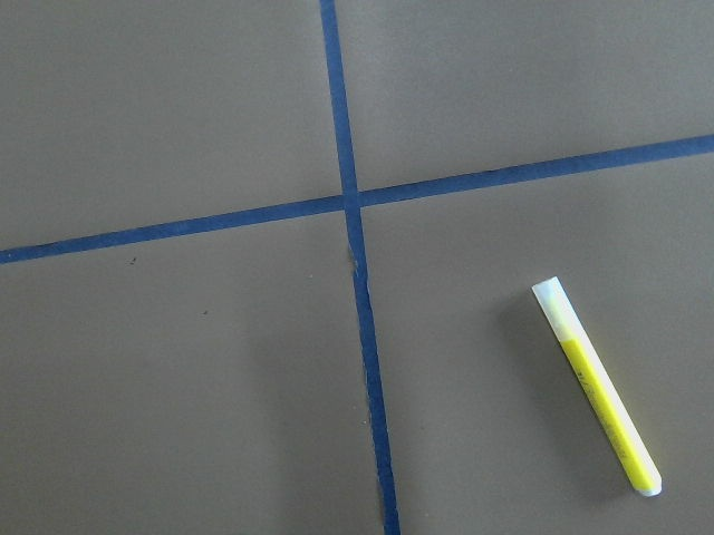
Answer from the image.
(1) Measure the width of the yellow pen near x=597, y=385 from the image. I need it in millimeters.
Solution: 16 mm
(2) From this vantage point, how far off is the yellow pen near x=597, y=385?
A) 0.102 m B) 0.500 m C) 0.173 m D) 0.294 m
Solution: D)
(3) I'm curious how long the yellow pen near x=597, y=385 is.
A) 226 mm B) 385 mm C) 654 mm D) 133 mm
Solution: D)
